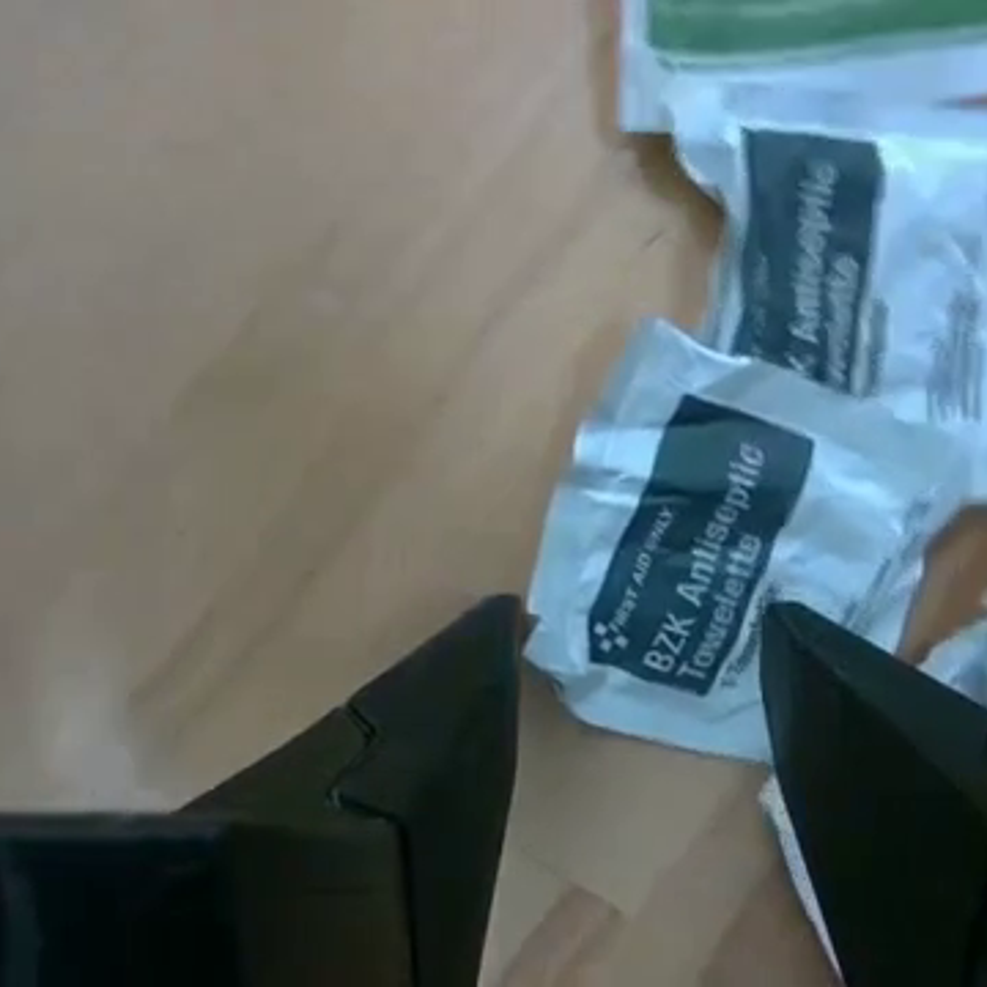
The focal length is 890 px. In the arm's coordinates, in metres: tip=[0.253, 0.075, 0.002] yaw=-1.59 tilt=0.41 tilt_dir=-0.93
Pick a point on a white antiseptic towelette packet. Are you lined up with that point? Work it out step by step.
White antiseptic towelette packet: pixel (708, 552)
Spot straight below the gripper: (648, 654)
Error right in the picture ≈ 0.007 m
Error up in the picture ≈ 0.013 m
Picture right, in the arm's axes = (cos(yaw), sin(yaw)) = (cos(-1.59), sin(-1.59)) = (-0.019, -1.000)
Picture up, in the arm's axes = (-sin(yaw), cos(yaw)) = (1.000, -0.019)
Move = error right · picture right + error up · picture up = 0.007 · (-0.019, -1.000) + 0.013 · (1.000, -0.019) = (0.013, -0.007) m
Goal = tip + move = (0.253, 0.075) + (0.013, -0.007) = (0.266, 0.068) m
Distance to move = √(0.013² + (-0.007)²) = 0.015 m
Lined up (within 0.02 m)? 0.015 < 0.02, so yes
